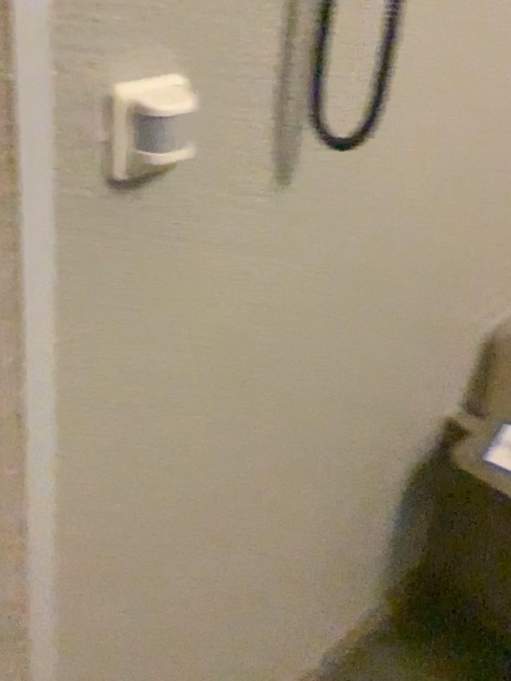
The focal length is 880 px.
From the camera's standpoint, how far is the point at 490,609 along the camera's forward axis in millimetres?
1777

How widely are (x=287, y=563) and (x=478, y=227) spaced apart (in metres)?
0.60

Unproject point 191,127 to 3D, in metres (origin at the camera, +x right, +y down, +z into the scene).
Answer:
(-0.06, -0.19, 0.77)

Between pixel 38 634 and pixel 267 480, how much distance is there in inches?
15.3

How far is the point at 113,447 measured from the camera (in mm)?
917

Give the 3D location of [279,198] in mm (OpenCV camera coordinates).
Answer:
(26, -155, 951)

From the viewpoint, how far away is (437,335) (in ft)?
4.73

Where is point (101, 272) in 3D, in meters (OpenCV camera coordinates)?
(-0.14, -0.06, 0.79)

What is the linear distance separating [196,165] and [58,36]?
0.69 feet

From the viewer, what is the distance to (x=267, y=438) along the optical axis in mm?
1157

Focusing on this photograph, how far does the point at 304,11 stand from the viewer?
0.85 metres

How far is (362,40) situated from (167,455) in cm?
51

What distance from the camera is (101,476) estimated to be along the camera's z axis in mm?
919

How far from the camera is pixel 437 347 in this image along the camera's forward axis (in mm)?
1463

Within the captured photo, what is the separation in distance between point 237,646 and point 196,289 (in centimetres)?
69

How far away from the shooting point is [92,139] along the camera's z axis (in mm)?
717

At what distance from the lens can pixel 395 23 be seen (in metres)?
0.98

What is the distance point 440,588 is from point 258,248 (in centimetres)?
113
